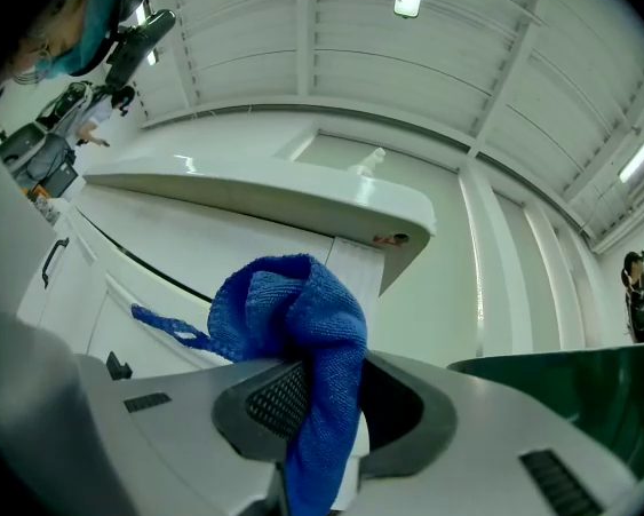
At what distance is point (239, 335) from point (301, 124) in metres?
1.997

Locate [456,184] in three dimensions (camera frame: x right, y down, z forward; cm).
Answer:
(139.3, -78.8, 142.1)

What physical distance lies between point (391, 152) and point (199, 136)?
2.098 metres

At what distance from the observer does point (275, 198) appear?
0.152 meters

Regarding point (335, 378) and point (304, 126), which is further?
point (304, 126)

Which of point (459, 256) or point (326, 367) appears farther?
point (459, 256)

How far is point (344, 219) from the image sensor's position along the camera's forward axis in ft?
0.477

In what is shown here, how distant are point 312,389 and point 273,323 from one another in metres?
0.046

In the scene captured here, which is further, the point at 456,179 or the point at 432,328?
the point at 456,179

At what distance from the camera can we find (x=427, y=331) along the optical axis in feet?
2.480

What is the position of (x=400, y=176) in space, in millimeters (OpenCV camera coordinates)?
(688, -731, 1358)

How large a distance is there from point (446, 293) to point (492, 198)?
3.712ft

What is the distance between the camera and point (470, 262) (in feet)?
3.175

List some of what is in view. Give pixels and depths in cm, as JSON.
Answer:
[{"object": "cloth", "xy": [305, 314], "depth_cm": 8.1}]

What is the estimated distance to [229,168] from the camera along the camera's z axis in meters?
0.160

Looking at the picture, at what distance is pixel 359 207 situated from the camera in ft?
0.432

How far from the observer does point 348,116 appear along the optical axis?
1.639m

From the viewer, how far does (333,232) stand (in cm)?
16.3
